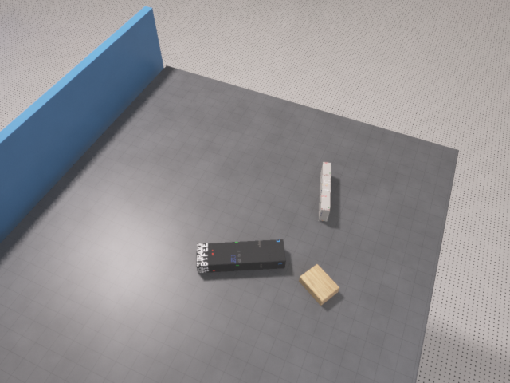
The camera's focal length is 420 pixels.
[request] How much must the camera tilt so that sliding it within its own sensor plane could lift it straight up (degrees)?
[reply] 52
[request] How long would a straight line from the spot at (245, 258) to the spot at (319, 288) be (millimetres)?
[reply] 129
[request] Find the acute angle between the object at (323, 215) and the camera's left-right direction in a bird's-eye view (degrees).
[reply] 83
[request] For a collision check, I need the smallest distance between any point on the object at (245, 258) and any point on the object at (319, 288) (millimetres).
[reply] 33
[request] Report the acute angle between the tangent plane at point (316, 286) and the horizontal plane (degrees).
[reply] 1
